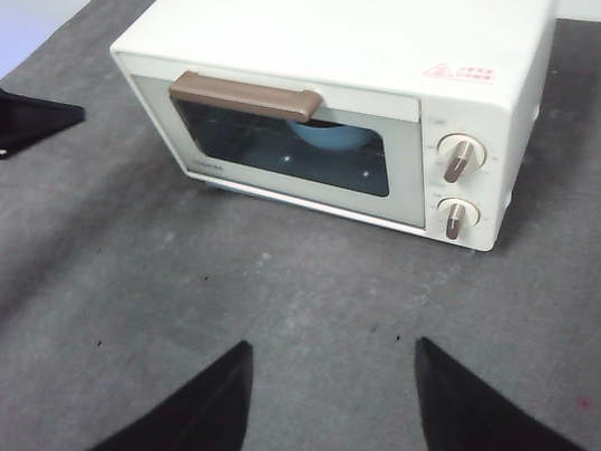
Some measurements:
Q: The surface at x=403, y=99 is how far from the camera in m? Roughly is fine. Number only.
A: 0.36
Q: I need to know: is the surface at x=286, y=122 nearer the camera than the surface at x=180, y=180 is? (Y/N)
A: Y
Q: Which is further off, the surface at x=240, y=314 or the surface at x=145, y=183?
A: surface at x=145, y=183
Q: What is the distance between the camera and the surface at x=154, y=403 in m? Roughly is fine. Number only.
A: 0.47
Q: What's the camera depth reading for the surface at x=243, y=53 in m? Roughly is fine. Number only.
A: 0.42
